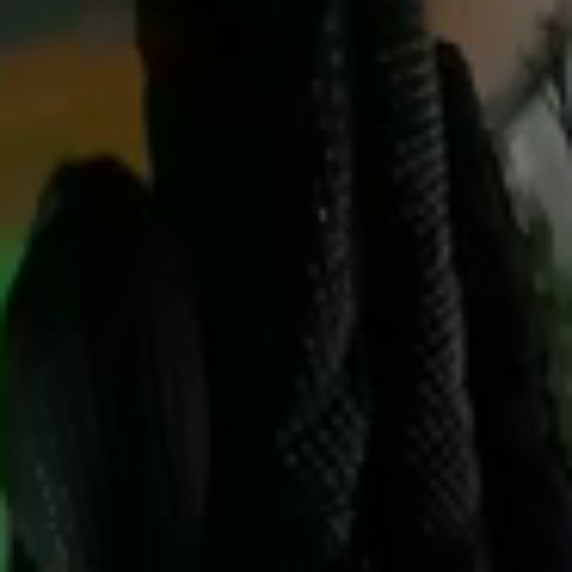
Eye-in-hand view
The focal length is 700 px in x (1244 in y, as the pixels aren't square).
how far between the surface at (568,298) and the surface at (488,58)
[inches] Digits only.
102

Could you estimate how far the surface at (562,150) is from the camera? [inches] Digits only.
111

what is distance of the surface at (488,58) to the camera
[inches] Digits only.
21

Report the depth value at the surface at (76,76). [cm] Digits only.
36

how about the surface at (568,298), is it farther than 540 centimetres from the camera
No.

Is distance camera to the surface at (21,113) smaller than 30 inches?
Yes.

